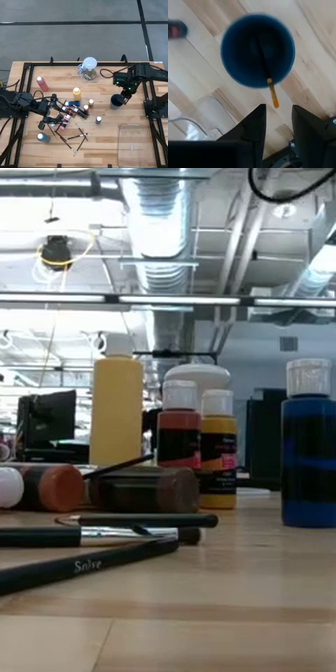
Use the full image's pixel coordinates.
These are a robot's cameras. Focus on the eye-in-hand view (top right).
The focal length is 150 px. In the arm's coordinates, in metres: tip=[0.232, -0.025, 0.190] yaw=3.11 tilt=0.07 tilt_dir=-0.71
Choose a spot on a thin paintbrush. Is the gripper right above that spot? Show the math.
Thin paintbrush: at (269, 80)
Where the gripper would land: (277, 78)
Offset right in the picture: about -0.010 m
Offset up in the picture: about 0.000 m
Picture right, in the arm's axes = (cos(yaw), sin(yaw)) = (cos(3.11), sin(3.11)) = (-1.000, 0.032)
Picture up, in the arm's axes = (-sin(yaw), cos(yaw)) = (-0.032, -1.000)
Move = offset right * picture right + offset up * picture up = -0.010 * (-1.000, 0.032) + 0.000 * (-0.032, -1.000) = (0.010, 0.000) m
Target = tip + move = (0.232, -0.025) + (0.010, 0.000) = (0.242, -0.025) m
Distance to move = sqrt(0.010^2 + 0.000^2) = 0.010 m
Lined up (within 0.02 m)? 0.010 < 0.02, so yes
